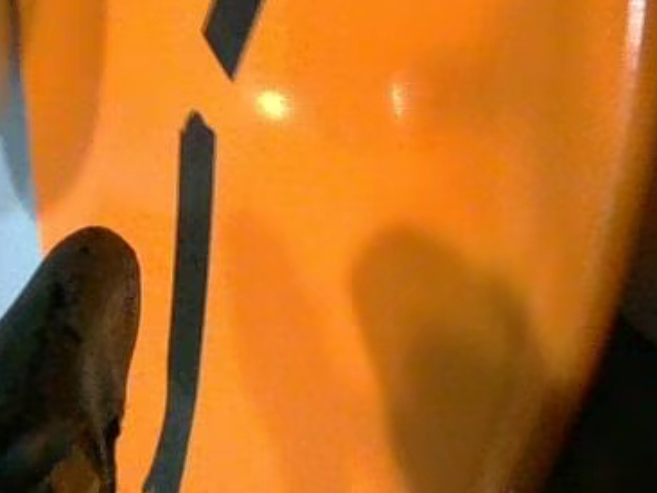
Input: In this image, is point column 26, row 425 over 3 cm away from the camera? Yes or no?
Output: yes
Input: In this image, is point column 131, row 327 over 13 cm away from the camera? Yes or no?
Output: no
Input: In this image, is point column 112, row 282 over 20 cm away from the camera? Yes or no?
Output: no
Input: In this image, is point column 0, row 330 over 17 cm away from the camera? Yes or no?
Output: no
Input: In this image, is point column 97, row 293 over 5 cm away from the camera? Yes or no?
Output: yes
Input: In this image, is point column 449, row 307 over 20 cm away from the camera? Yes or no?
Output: no
